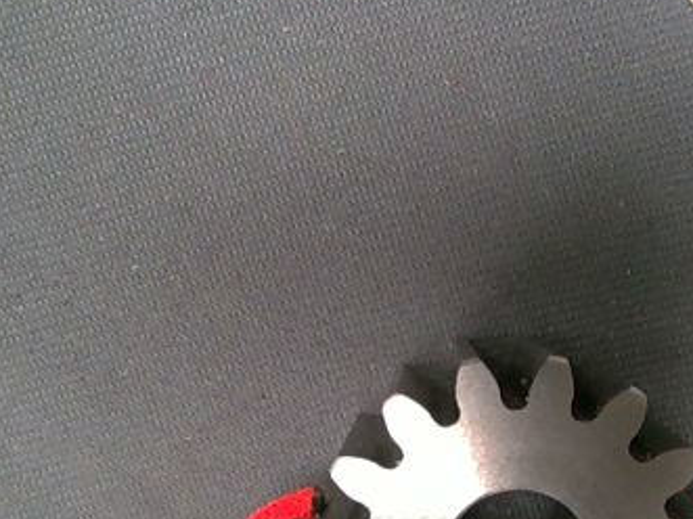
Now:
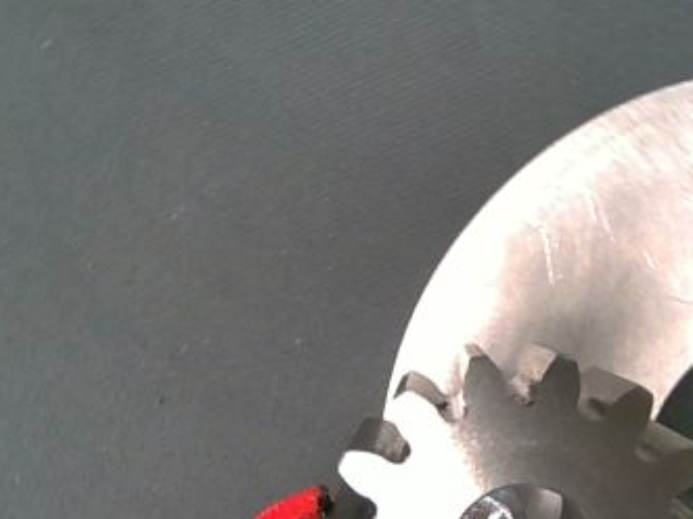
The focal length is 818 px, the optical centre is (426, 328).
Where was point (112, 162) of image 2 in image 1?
out of view
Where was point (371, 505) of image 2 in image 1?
on the gripper
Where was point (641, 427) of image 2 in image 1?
on the gripper
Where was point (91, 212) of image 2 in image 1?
out of view
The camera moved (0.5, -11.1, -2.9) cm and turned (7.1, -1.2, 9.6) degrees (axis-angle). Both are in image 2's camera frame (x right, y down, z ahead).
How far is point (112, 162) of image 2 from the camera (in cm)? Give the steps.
Same point in image 1: out of view, so can't triangulate
Estimated depth: about 14.1 cm
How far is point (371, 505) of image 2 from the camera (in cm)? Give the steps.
Same point in image 1: it moves with the camera, so can't triangulate
Estimated depth: about 8.2 cm
